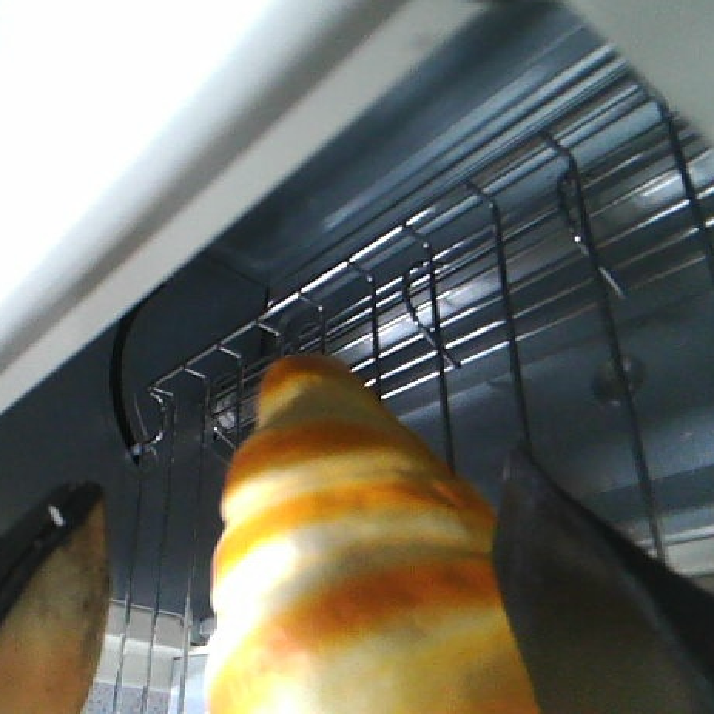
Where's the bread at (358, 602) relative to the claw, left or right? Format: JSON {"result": "right"}
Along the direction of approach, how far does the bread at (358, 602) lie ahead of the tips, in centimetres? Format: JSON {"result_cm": 1.0}
